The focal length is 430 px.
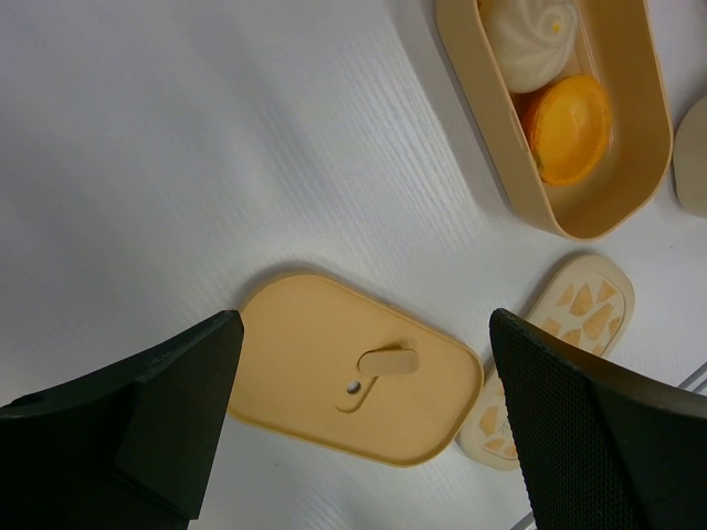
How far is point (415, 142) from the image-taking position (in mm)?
253

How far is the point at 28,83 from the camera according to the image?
182mm

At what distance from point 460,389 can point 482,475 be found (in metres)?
0.10

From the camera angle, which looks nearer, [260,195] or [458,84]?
[260,195]

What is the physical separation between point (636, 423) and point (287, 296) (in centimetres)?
19.8

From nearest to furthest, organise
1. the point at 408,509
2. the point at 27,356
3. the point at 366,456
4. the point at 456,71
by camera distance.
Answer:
the point at 27,356, the point at 456,71, the point at 366,456, the point at 408,509

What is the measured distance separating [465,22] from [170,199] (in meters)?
0.17

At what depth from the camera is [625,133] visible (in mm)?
289

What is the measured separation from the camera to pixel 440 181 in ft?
0.87

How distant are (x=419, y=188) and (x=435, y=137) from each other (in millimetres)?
31

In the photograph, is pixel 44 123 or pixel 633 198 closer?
pixel 44 123

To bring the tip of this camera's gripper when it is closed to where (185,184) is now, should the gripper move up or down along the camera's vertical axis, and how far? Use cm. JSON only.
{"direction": "up", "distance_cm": 6.0}

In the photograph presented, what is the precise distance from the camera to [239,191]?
0.740 ft

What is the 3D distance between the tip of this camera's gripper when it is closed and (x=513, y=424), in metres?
0.06

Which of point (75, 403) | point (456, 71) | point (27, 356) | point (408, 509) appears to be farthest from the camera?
point (408, 509)

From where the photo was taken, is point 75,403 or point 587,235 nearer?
point 75,403

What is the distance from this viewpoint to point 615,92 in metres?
0.28

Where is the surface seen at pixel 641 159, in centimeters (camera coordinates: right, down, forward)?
(18.8, -7.1, 28.5)

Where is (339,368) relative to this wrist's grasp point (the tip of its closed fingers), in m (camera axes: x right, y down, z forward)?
(-0.013, 0.046, 0.124)

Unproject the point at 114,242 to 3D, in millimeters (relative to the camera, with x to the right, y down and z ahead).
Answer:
(-121, -12, 211)

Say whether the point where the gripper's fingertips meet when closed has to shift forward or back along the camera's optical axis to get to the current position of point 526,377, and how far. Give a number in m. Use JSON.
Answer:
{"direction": "back", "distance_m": 0.034}

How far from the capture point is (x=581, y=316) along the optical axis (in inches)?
13.16

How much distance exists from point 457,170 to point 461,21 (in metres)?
0.08

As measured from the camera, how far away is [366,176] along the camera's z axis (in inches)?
9.77

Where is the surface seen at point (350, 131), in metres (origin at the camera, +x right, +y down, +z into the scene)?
(-0.005, -0.074, 0.238)

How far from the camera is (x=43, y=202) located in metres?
0.20

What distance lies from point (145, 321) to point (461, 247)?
0.19m
